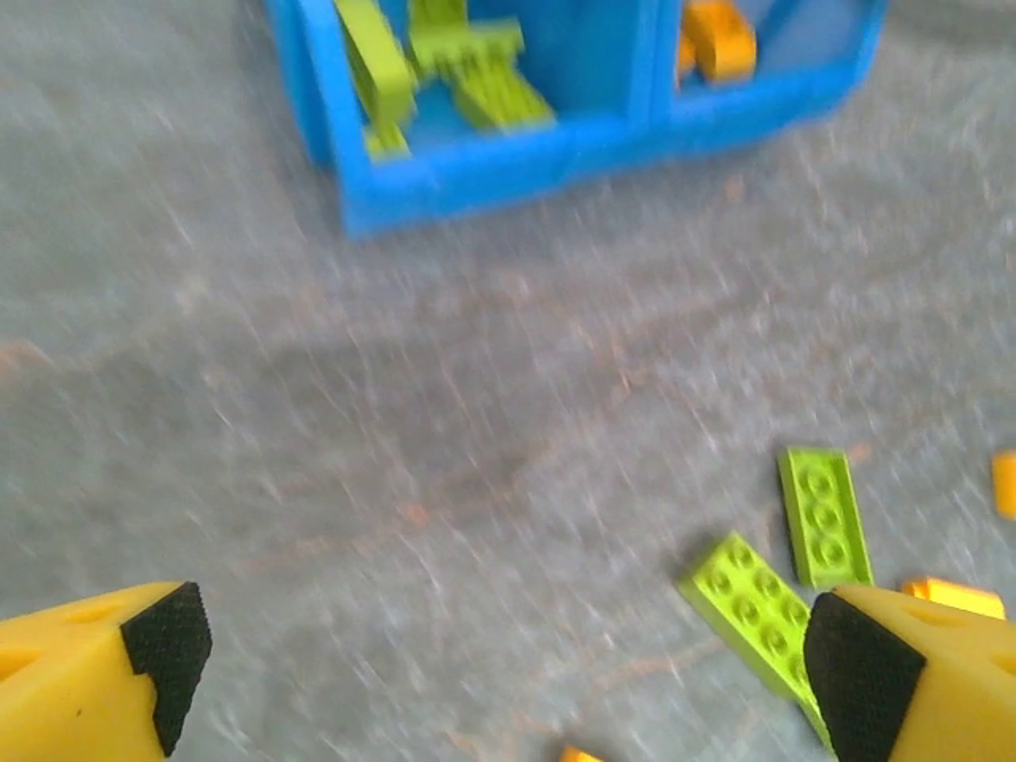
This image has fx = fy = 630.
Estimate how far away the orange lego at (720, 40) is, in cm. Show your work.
Actual size ≈ 4.0 cm
Edge pixels: (689, 40), (754, 40)
Size in the image = 754 - 689 = 65 px
Depth = focal length * actual size / size in the image = 630 * 4.0 / 65 = 38.8 cm
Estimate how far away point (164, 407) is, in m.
0.263
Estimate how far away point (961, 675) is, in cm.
6.4
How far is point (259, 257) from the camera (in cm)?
29.7
